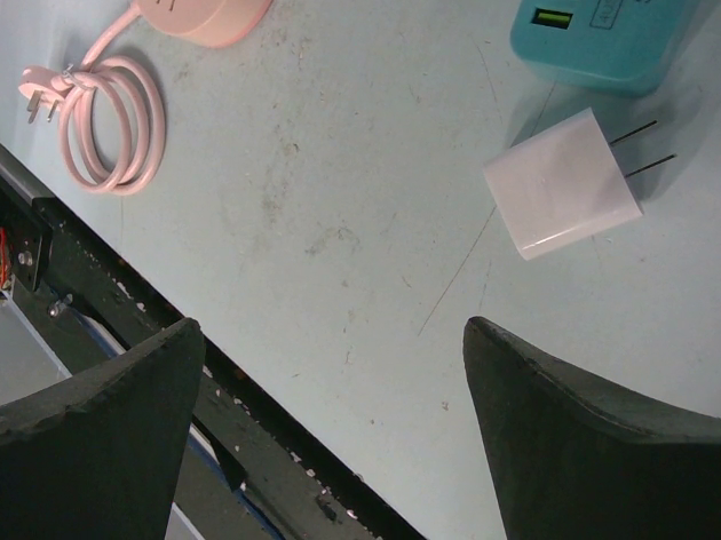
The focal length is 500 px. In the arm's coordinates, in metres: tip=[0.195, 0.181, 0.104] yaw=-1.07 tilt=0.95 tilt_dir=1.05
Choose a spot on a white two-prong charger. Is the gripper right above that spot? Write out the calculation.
White two-prong charger: pixel (561, 185)
Where the gripper would land: (458, 283)
Gap right in the image ≈ 0.048 m
Gap up in the image ≈ 0.042 m
Image right, in the arm's axes = (cos(yaw), sin(yaw)) = (cos(-1.07), sin(-1.07)) = (0.480, -0.877)
Image up, in the arm's axes = (-sin(yaw), cos(yaw)) = (0.877, 0.480)
Move = gap right × image right + gap up × image up = 0.048 × (0.480, -0.877) + 0.042 × (0.877, 0.480) = (0.060, -0.022) m
Goal = tip + move = (0.195, 0.181) + (0.060, -0.022) = (0.255, 0.159) m
Distance to move = √(0.060² + (-0.022)²) = 0.064 m
Lined up (within 0.02 m)? 0.064 ≥ 0.02, so no
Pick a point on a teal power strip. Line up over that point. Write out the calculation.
Teal power strip: pixel (600, 38)
Where the gripper would land: (458, 283)
Gap right in the image ≈ 0.060 m
Gap up in the image ≈ 0.088 m
Image right, in the arm's axes = (cos(yaw), sin(yaw)) = (cos(-1.07), sin(-1.07)) = (0.480, -0.877)
Image up, in the arm's axes = (-sin(yaw), cos(yaw)) = (0.877, 0.480)
Move = gap right × image right + gap up × image up = 0.060 × (0.480, -0.877) + 0.088 × (0.877, 0.480) = (0.106, -0.010) m
Goal = tip + move = (0.195, 0.181) + (0.106, -0.010) = (0.301, 0.171) m
Distance to move = √(0.106² + (-0.010)²) = 0.106 m
Already lined up (within 0.02 m)? 0.106 ≥ 0.02, so no
